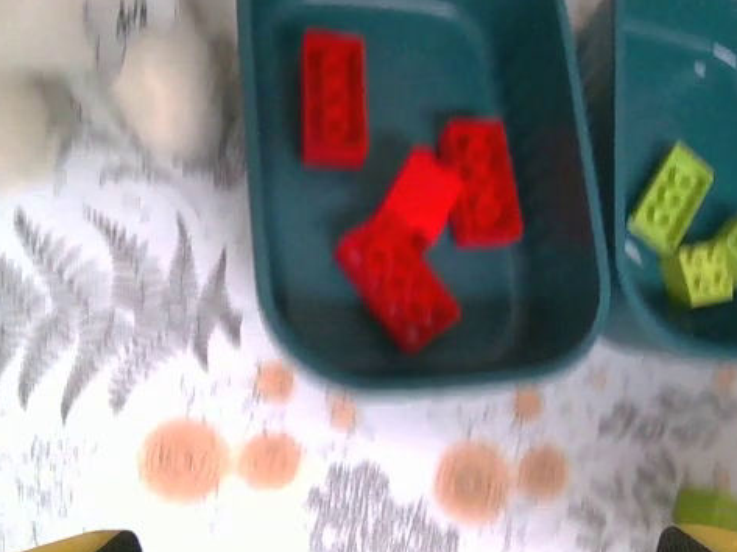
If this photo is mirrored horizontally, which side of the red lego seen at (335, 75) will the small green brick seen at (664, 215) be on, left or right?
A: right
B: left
B
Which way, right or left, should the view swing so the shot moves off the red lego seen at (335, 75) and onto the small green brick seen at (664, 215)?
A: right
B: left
A
